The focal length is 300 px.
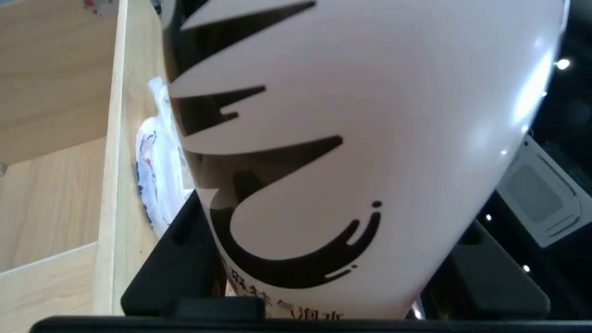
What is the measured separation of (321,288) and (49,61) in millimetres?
1130

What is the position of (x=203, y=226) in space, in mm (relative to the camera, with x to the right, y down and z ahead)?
(-27, 18, 88)

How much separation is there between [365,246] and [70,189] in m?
1.213

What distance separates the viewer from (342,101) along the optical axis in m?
0.047

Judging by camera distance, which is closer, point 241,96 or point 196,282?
point 241,96

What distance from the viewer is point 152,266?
7.4cm

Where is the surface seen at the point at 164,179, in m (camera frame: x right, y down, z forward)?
(-0.166, 0.018, 0.384)

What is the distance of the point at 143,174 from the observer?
388 mm

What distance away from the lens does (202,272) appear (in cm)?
7.3

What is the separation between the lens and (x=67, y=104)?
3.249 feet

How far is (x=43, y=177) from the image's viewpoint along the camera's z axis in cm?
105.5

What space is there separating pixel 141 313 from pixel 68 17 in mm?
1030

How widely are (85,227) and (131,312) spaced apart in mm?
1042

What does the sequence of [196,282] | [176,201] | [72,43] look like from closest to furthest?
[196,282] < [176,201] < [72,43]

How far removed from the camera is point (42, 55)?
85.5cm

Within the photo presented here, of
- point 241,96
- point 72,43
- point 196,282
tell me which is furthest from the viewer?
point 72,43

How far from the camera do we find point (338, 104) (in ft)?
0.155

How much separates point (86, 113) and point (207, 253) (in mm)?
1199

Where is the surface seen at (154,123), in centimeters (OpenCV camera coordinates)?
(-19.1, -5.8, 41.0)

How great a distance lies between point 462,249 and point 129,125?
0.425 meters

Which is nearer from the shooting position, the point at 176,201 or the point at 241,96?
the point at 241,96

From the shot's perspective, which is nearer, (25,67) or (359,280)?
(359,280)

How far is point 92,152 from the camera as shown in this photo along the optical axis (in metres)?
1.091
